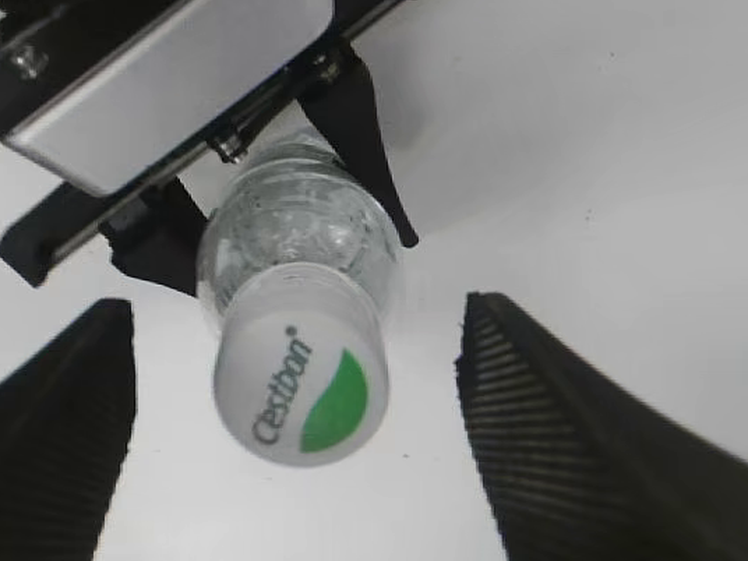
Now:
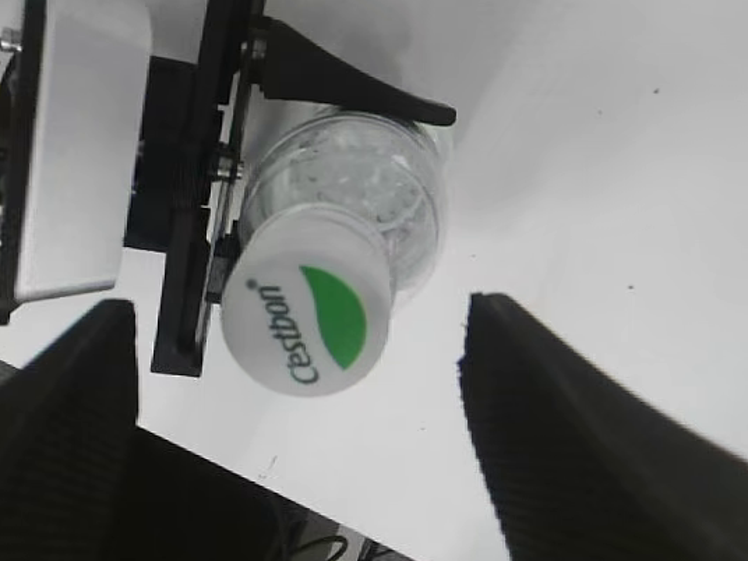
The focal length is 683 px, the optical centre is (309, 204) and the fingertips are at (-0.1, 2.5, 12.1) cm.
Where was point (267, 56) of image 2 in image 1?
[332, 85]
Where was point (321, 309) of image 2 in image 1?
[331, 389]
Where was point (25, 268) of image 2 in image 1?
[42, 125]
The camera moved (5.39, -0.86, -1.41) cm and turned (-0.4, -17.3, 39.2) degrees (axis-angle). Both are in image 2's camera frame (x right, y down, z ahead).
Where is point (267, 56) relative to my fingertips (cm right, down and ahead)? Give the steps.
Match in image 1: (332, 85)
Lens distortion: small
Without the rotation = (332, 85) rotated by (0.4, 17.3, -39.2) degrees = (443, 19)
Parallax in x = 443 - 267 = 176 px
Pixels from centre = 443 - 309 = 134 px
Depth = (focal length * move right - pixels from centre * move ahead) / parallax = (683 * 5.39 - 134 * (-1.41)) / 176 = (3681.37 - (-188.94)) / 176 = 3870.31 / 176 = 22.0 cm
Right of the camera = (x - centre x) * depth / focal length = (267 - 309) * 22.0 / 683 = -1.4 cm
Down from the camera = (y - centre y) * depth / focal length = (56 - 204) * 22.0 / 683 = -4.8 cm
Offset = (right, down, depth) - fingertips = (-1.4, -4.8, 22.0) - (-0.1, 2.5, 12.1) = (-1.3, -7.3, 9.9) cm
Is that point where the fingertips would close? no
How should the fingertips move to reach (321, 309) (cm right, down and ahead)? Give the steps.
Match in image 1: (331, 389)
Lens distortion: small
Without the rotation = (331, 389) rotated by (0.4, 17.3, -39.2) degrees = (653, 267)
Parallax in x = 653 - 321 = 332 px
Pixels from centre = 653 - 309 = 344 px
Depth = (focal length * move right - pixels from centre * move ahead) / parallax = (683 * 5.39 - 344 * (-1.41)) / 332 = (3681.37 - (-485.04)) / 332 = 4166.41 / 332 = 12.5 cm
Right of the camera = (x - centre x) * depth / focal length = (321 - 309) * 12.5 / 683 = 0.2 cm
Down from the camera = (y - centre y) * depth / focal length = (309 - 204) * 12.5 / 683 = 1.9 cm
Offset = (right, down, depth) - fingertips = (0.2, 1.9, 12.5) - (-0.1, 2.5, 12.1) = (0.3, -0.6, 0.4) cm
Is that point where the fingertips would close? maybe
